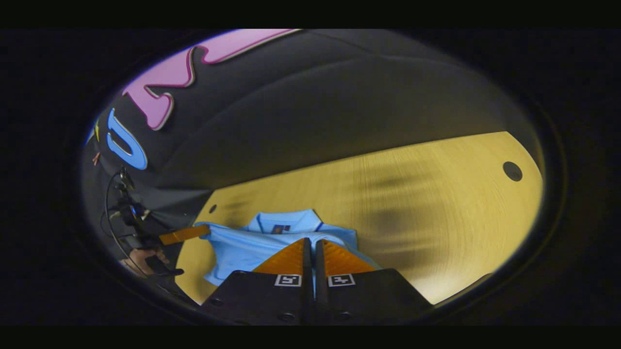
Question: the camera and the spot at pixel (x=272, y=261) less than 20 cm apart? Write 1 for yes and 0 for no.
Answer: 1

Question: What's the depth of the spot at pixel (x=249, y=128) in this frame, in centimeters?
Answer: Roughly 20.5 cm

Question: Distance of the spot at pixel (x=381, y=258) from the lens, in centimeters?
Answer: Roughly 15.3 cm

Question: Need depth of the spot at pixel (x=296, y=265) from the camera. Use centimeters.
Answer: Roughly 8.8 cm

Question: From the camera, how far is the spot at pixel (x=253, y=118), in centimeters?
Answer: Roughly 18.4 cm

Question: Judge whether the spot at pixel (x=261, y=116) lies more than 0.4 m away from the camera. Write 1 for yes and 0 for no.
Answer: 0

